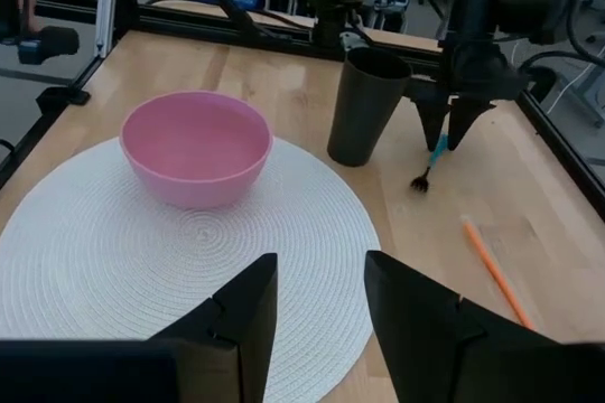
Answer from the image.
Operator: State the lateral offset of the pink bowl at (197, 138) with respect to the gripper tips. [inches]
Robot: To line the gripper up with the pink bowl at (197, 138), it needs to move 4.4 inches to the left.
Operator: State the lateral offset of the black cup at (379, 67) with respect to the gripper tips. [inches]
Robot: To line the gripper up with the black cup at (379, 67), it needs to move 4.1 inches to the right.
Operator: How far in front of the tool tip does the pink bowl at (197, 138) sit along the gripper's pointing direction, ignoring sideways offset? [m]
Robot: The forward distance from the fingertips along the approach axis to the pink bowl at (197, 138) is 0.328 meters.
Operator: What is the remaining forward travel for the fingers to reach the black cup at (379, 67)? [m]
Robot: For the fingertips to be even with the black cup at (379, 67), the arm must advance 0.367 meters.
